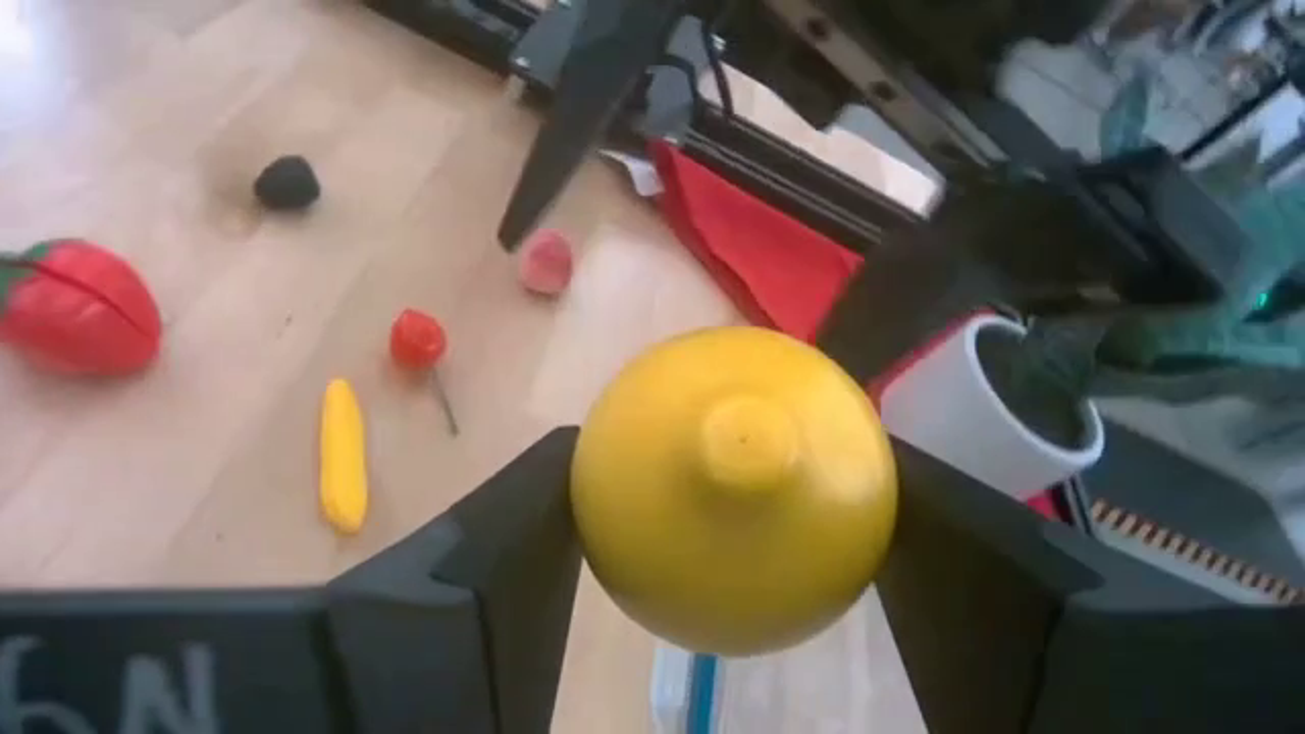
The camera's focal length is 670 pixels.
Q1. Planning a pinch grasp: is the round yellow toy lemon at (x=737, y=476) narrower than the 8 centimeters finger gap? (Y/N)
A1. Y.

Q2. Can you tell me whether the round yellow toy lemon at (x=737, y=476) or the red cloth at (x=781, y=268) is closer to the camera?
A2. The round yellow toy lemon.

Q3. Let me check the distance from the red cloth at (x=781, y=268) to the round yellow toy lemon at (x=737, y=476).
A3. 38.4 centimeters.

